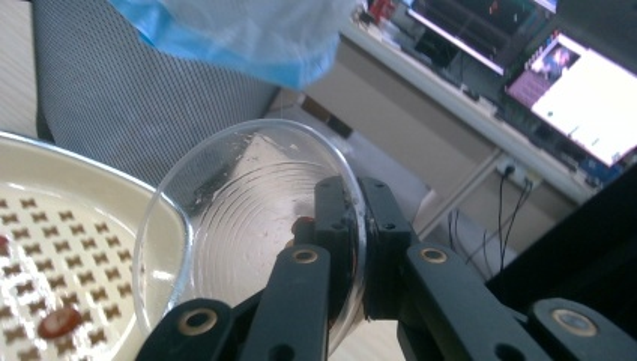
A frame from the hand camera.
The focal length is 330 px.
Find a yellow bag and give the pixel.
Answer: The camera can't see the yellow bag from here.
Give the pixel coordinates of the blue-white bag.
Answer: (248, 38)
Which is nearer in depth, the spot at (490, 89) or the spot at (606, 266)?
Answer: The nearer one is the spot at (606, 266).
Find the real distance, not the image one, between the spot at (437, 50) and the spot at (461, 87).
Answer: Straight line: 11.2 inches.
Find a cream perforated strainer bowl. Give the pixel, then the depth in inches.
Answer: (45, 248), 6.3 inches
